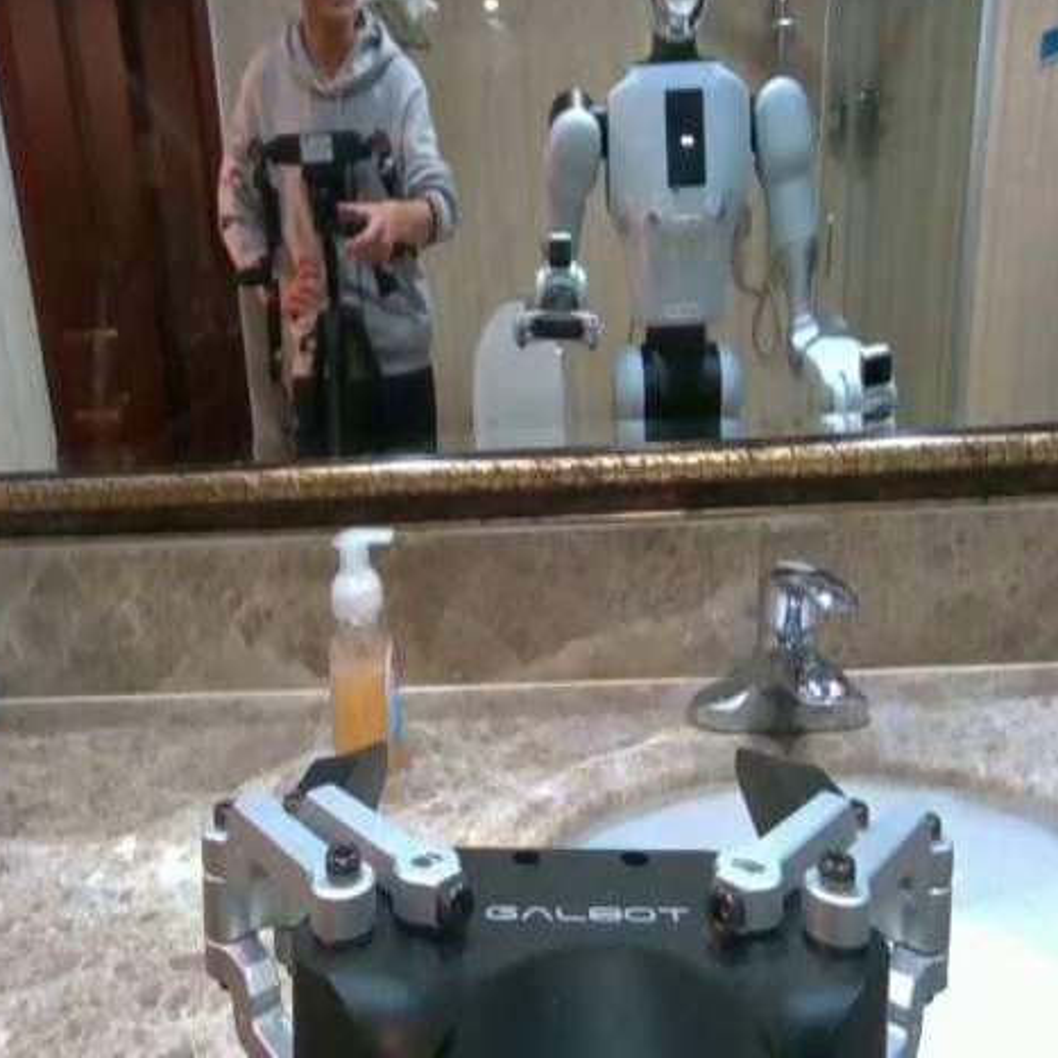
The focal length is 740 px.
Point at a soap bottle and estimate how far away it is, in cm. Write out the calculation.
Location: (363, 651)
Edges: (330, 652), (393, 648)
Size in pixels = √((393 − 330)² + (652 − 648)²) = 63 px
True size ≈ 4.3 cm
Distance from the camera = focal length × true size ÷ size in pixels = 740 × 4.3 ÷ 63 = 50.5 cm
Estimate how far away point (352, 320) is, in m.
1.450
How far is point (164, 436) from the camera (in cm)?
165.4
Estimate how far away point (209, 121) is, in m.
1.599
